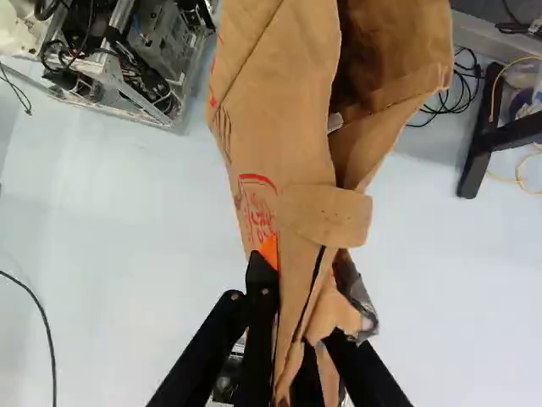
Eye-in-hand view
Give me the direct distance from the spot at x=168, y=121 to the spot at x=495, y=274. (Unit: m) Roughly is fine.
Around 1.42 meters
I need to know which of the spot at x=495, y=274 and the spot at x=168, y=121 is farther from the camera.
The spot at x=495, y=274
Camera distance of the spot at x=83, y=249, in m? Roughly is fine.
Around 0.83 meters
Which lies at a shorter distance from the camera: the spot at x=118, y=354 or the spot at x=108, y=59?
The spot at x=108, y=59
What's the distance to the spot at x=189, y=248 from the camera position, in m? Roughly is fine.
Around 0.83 meters
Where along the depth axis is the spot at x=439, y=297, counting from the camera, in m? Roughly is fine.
Around 0.83 meters
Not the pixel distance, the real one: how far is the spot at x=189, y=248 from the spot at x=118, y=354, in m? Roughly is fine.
Around 0.55 meters
